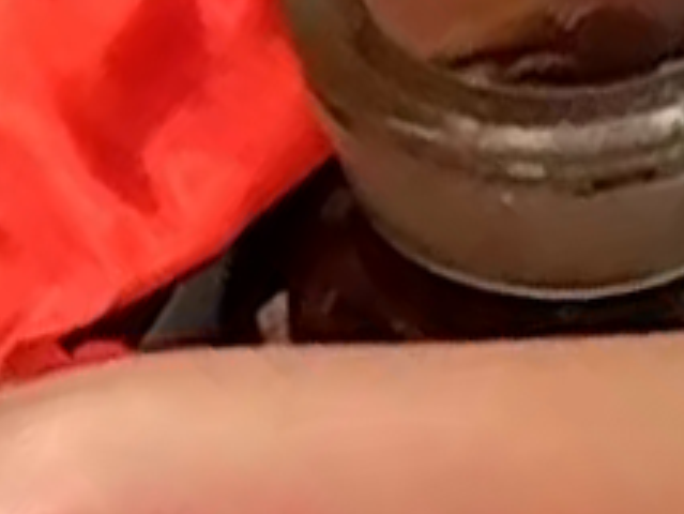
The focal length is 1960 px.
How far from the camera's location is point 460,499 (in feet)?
1.167

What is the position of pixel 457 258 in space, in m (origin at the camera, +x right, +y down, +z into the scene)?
(0.030, 0.000, 0.504)

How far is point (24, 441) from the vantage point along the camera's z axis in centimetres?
39.4

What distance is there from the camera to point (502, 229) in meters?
0.491

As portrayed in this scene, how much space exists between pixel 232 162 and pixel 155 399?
0.203 metres

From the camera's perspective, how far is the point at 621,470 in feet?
1.126

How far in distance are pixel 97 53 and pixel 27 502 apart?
21.5 cm

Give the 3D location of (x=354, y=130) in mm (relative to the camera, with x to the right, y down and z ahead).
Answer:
(3, -32, 493)

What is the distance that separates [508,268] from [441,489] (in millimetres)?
149

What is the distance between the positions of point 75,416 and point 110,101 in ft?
0.643

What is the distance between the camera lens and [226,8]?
23.37 inches

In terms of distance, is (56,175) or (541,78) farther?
(56,175)

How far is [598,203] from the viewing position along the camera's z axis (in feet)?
1.571

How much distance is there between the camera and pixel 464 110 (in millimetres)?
477

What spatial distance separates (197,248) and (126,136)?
3.8 centimetres

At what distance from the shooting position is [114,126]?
57.2 cm

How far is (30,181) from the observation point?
1.871ft

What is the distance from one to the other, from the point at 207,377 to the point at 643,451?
0.303 feet

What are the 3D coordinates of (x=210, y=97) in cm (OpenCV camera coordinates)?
(-3.9, -4.7, 58.7)
